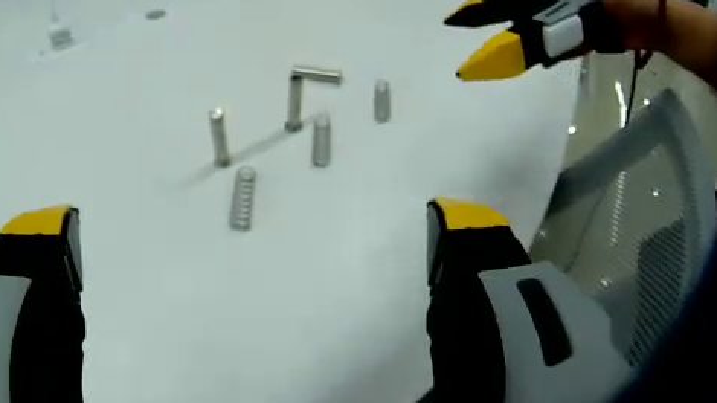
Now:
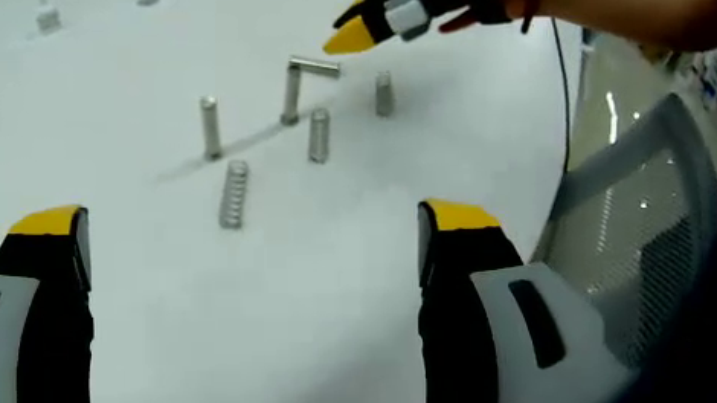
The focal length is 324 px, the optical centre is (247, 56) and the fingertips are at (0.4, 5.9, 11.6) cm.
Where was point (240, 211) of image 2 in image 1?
[249, 214]
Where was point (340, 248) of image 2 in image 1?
[345, 246]
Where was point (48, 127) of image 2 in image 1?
[63, 141]
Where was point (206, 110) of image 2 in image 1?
[215, 121]
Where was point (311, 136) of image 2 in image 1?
[315, 142]
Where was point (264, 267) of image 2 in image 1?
[272, 266]
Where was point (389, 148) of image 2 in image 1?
[389, 150]
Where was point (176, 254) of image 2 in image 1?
[189, 256]
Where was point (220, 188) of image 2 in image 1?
[230, 193]
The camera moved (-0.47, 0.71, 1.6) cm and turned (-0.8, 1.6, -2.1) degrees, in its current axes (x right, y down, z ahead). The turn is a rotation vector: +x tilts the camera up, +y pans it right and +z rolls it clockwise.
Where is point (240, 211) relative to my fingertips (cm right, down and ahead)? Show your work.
Match in image 1: (249, 214)
Lens distortion: small
Corrected for the turn = (249, 214) rotated by (0.8, -1.6, 2.1) degrees = (234, 208)
Disparity in x = 234 - 240 = -6 px, too small to triangulate
Depth ~ 21.1 cm
Right of the camera ~ -0.5 cm
Down from the camera ~ 11.0 cm
From the fingertips = (right, down, depth) - fingertips = (-0.5, 11.0, 21.1) - (0.4, 5.9, 11.6) = (-0.9, 5.1, 9.5) cm
Between the fingers? no
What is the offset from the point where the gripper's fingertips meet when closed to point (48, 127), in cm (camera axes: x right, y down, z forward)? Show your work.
Match in image 1: (63, 141)
Lens distortion: too large to triangulate
Depth ~ 27.4 cm
Right of the camera ~ -19.9 cm
Down from the camera ~ 7.1 cm
From the fingertips = (right, down, depth) - fingertips = (-19.9, 7.1, 27.4) - (0.4, 5.9, 11.6) = (-20.3, 1.2, 15.8) cm
Between the fingers? no
